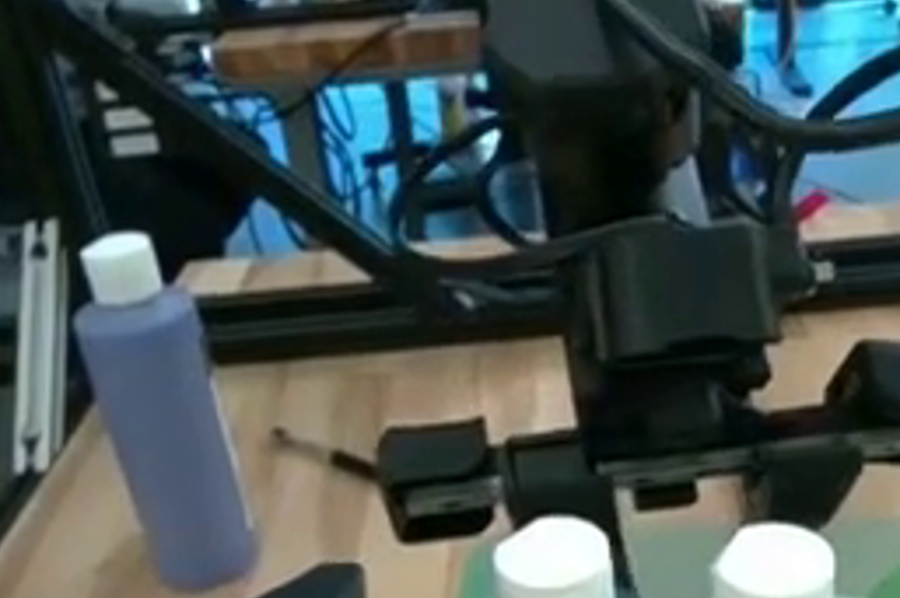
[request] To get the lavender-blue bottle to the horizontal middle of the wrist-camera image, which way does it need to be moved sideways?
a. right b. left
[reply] a. right
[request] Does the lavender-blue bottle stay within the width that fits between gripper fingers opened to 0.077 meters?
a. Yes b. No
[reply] a. Yes
